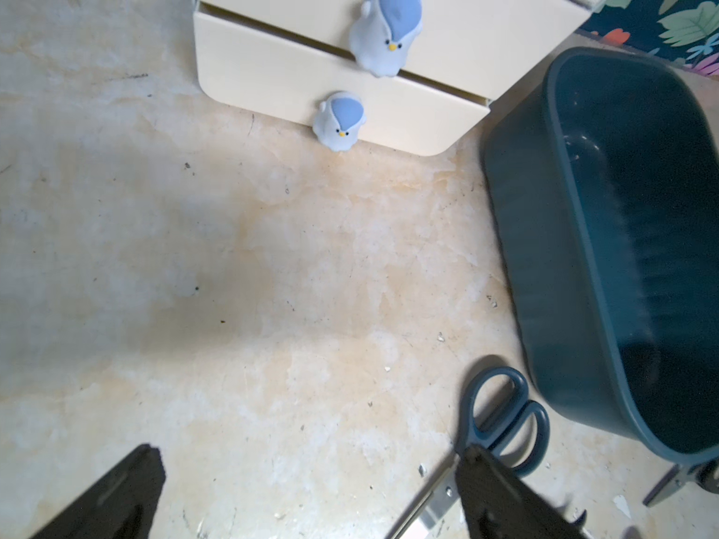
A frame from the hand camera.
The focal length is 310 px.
the dark-blue-handled scissors near column 511, row 415 along-axis offset from the gripper tips: 8 cm
the dark teal storage box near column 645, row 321 depth along approach from the gripper tips: 16 cm
side shift to align with the dark teal storage box: Right: 28 cm
L/R of the dark-blue-handled scissors near column 511, row 415 w.r.t. gripper: Right
